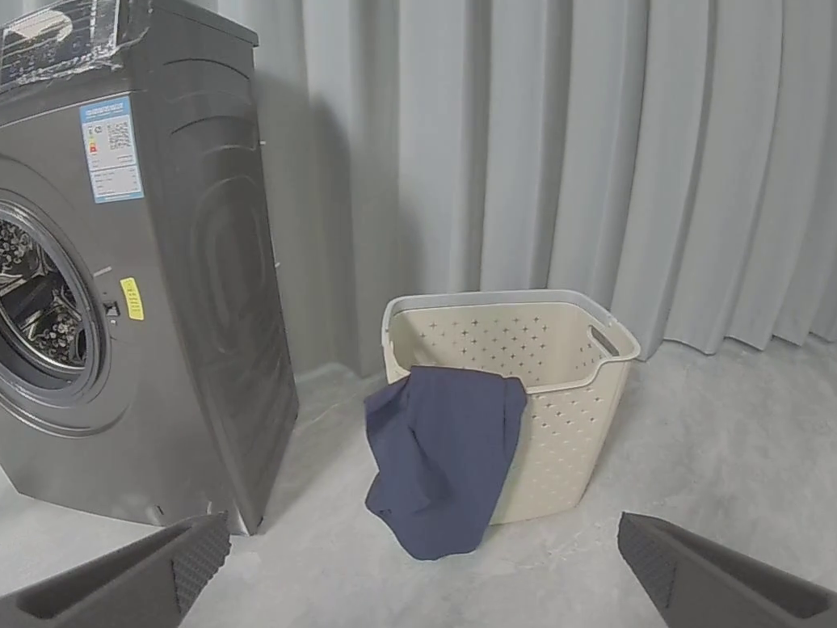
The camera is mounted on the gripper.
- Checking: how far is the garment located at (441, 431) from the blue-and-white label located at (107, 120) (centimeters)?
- 53.2 cm
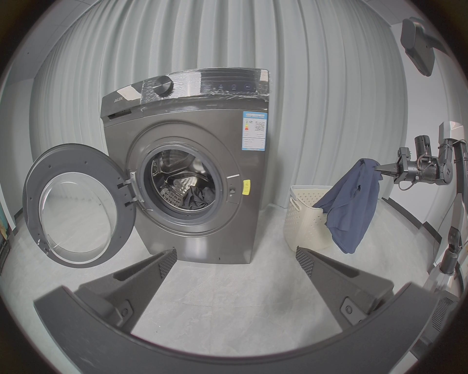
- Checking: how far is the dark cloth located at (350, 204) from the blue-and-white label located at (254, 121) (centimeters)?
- 38.2 cm
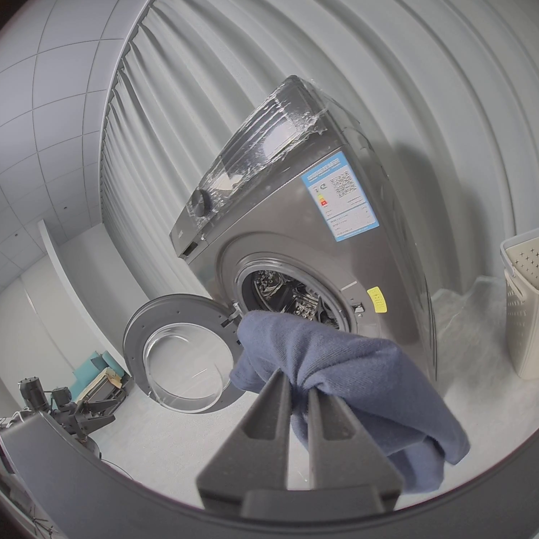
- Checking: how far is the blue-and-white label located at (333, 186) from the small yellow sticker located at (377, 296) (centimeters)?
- 18.5 cm
